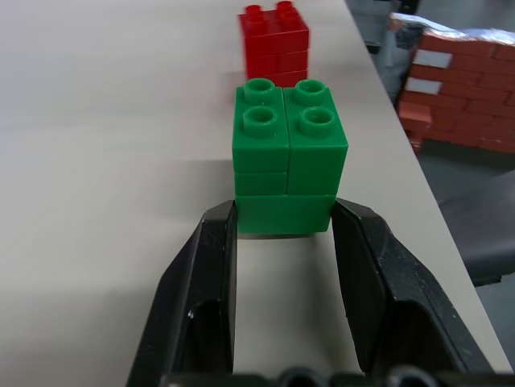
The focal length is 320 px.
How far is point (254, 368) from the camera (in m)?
0.081
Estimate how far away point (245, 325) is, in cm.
8.8
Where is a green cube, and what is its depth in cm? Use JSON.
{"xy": [319, 145], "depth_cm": 8.7}
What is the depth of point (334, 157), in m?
0.089
